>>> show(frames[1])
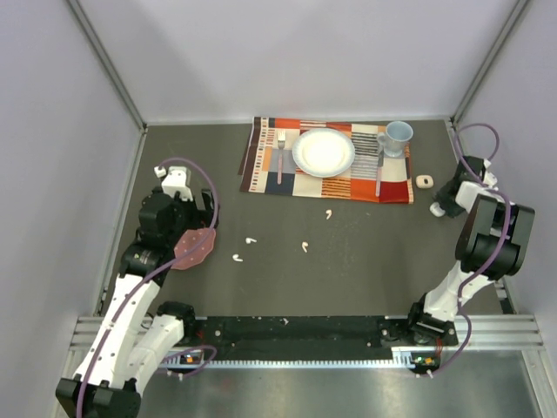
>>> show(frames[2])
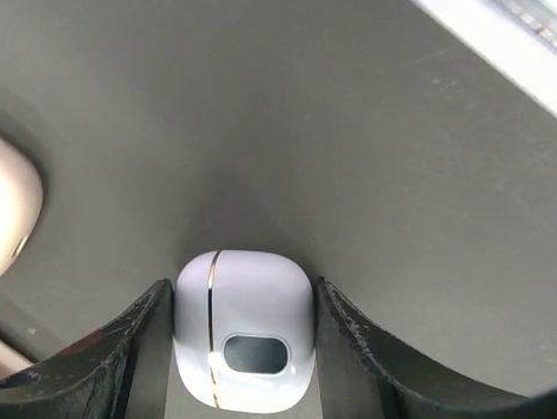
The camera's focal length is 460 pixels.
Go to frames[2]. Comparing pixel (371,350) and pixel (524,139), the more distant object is pixel (524,139).
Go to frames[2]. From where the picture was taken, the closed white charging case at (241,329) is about 13.4 cm away.
